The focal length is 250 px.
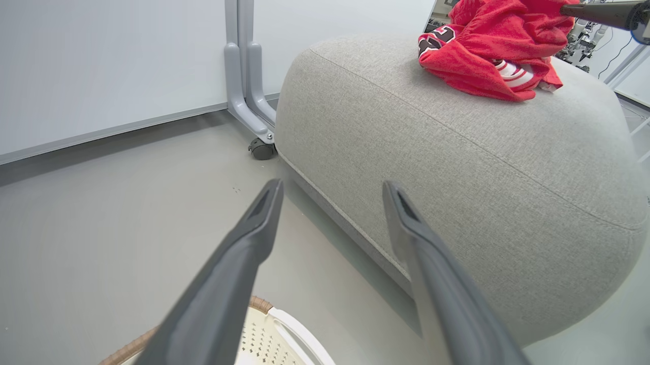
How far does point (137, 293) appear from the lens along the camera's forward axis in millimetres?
393

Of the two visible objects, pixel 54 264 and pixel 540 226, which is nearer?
pixel 540 226

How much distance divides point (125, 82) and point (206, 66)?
18.1 cm

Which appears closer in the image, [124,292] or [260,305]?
[260,305]

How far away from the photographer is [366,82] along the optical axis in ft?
1.171

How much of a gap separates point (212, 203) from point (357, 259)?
344 millimetres

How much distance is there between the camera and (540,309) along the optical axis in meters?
0.268

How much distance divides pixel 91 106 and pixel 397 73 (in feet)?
1.973

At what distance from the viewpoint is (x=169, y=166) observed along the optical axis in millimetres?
597

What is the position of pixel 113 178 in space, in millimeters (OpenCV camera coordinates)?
(-477, 12, 537)

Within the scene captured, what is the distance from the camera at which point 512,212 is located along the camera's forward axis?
0.853ft

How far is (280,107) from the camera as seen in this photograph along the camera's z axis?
490 mm

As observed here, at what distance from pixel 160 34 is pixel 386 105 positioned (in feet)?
1.652

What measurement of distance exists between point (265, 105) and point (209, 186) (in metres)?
0.306

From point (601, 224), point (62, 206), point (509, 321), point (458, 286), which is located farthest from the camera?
point (62, 206)

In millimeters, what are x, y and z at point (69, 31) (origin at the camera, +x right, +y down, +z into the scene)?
(-448, -248, 401)

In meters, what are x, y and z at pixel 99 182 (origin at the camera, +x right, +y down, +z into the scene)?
(-0.498, 0.021, 0.521)

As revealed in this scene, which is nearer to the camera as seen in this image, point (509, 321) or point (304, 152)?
point (509, 321)

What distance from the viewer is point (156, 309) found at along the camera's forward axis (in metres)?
0.383

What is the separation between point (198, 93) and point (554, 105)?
2.416ft

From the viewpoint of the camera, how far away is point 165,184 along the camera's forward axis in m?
0.556

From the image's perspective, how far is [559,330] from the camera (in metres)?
0.284

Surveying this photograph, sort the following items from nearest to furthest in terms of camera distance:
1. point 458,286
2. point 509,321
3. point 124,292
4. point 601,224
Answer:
1. point 458,286
2. point 601,224
3. point 509,321
4. point 124,292
